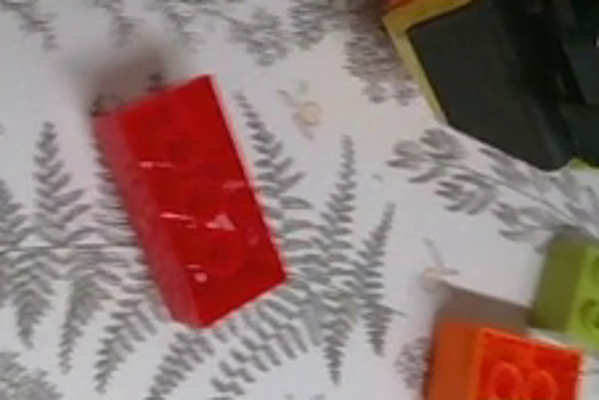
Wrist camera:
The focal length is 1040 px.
Query: In this gripper camera view, is the long red brick at pixel [194, 202] too wide to fit between fingers that open to 68 mm?
A) Yes B) No
Result: B
Query: To head to the long red brick at pixel [194, 202], should the small orange brick at pixel [502, 372] move down or up in the image?
A) down B) up
Result: B
Query: The long red brick at pixel [194, 202] stays put; if you carried the small orange brick at pixel [502, 372] there, would you move it right or left across the image?
A) left B) right
Result: A
